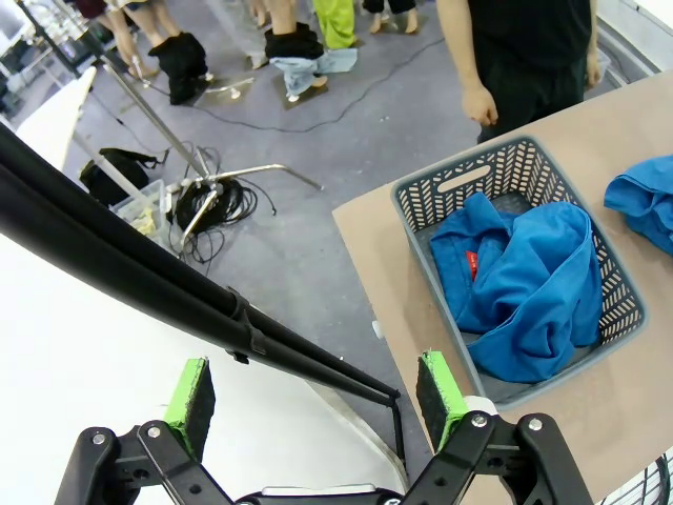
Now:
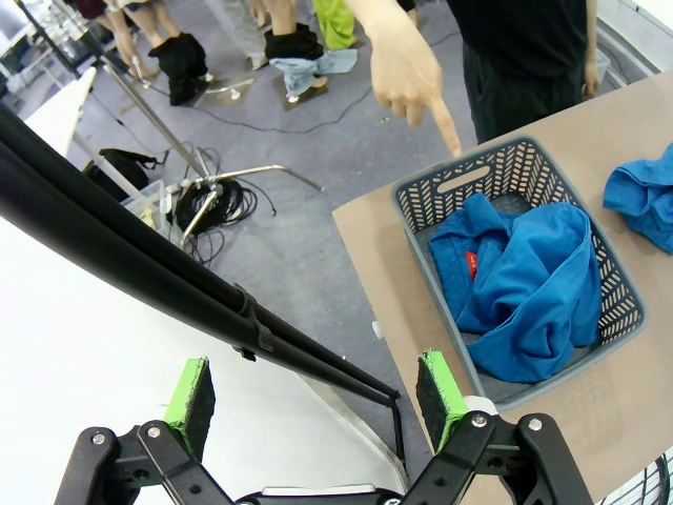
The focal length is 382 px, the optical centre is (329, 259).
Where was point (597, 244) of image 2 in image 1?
[598, 244]
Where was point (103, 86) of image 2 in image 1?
[103, 86]
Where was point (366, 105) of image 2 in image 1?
[366, 104]
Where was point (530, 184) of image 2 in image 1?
[531, 184]
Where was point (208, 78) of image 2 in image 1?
[208, 77]
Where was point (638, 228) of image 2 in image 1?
[639, 229]
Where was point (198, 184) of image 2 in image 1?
[198, 184]
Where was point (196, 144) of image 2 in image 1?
[196, 144]
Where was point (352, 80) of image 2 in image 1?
[353, 79]
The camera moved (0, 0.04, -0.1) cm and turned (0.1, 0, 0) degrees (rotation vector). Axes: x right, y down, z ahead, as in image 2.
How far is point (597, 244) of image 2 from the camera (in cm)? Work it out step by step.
Same point in image 1: (598, 244)
Lens distortion: too large to triangulate
Depth by eye: about 38.5 cm
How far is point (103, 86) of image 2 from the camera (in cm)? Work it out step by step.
Same point in image 1: (103, 86)
Lens distortion: too large to triangulate
Depth by eye: about 309.9 cm
